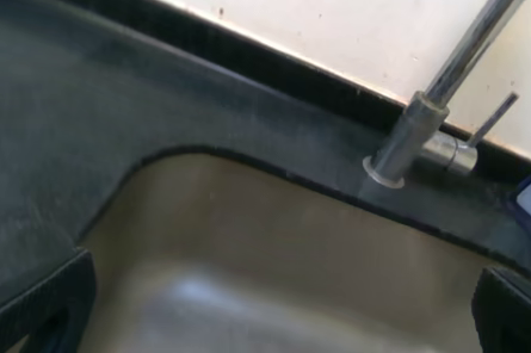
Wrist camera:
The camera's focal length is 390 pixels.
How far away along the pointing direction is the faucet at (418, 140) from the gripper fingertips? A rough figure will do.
Roughly 0.26 metres
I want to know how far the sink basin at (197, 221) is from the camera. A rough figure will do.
Roughly 0.36 metres
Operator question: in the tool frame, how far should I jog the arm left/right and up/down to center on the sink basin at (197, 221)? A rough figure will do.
Left 0.09 metres, then down 0.16 metres
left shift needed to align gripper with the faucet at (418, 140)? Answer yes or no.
No
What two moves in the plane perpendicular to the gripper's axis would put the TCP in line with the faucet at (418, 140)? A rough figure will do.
Right 0.12 metres, then down 0.10 metres
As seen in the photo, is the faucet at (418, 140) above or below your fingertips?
Above
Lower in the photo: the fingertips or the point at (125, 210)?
The fingertips
